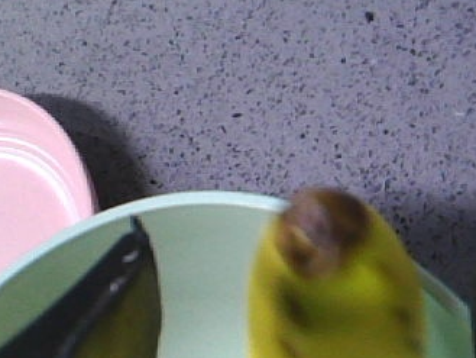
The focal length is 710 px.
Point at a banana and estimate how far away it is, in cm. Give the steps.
Pixel: (334, 296)
Edge pixels: (248, 315), (423, 328)
Apparent span = sqrt((423 - 248)**2 + (328 - 315)**2) = 175 px
Actual span ~ 3.4 cm
Depth = focal length * actual span / apparent span = 710 * 3.4 / 175 = 13.8 cm
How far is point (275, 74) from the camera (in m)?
0.301
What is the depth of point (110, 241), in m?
0.190
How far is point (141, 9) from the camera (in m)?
0.349
